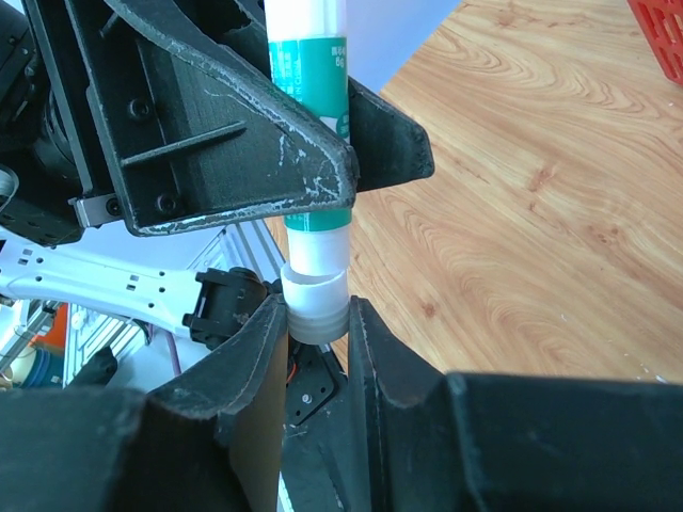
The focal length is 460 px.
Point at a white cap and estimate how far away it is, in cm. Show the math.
Location: (315, 293)
Opposite edges: (286, 304), (348, 304)
Size in the image = 348 - 286 = 62 px
Actual size: about 1.8 cm
Distance from the camera = focal length * actual size / size in the image = 460 * 1.8 / 62 = 13.4 cm
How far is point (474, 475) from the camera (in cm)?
3.2
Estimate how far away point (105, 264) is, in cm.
45.8
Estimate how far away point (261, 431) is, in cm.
7.9
